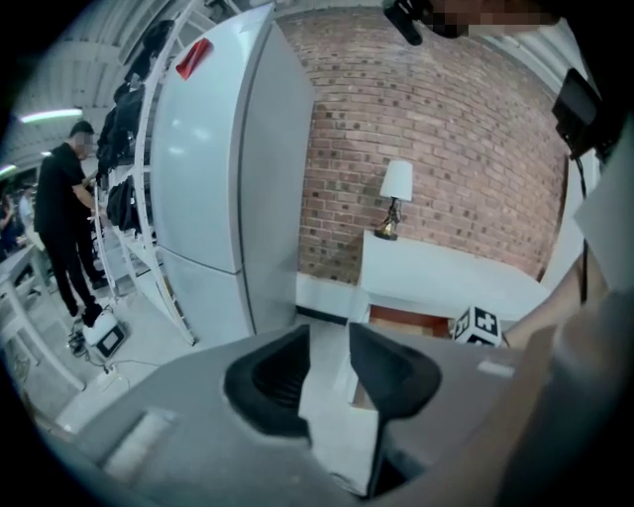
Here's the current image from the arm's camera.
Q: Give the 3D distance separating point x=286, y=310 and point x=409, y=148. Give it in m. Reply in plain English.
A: A straight line from point x=286, y=310 to point x=409, y=148 would be 1.190 m long.
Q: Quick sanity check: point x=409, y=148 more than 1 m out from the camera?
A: No.
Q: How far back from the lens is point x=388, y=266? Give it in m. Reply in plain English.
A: Relative to the camera, point x=388, y=266 sits at a depth of 0.442 m.
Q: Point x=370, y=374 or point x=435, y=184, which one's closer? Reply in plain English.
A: Looking at point x=435, y=184 and point x=370, y=374, the camera sits closer to point x=370, y=374.
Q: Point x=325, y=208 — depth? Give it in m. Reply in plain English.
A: Point x=325, y=208 is at a depth of 0.863 m.
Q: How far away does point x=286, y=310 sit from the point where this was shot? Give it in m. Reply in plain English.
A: From the lens, point x=286, y=310 is about 0.898 m away.
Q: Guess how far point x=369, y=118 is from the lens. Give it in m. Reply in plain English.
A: Point x=369, y=118 sits 0.632 m from the camera.
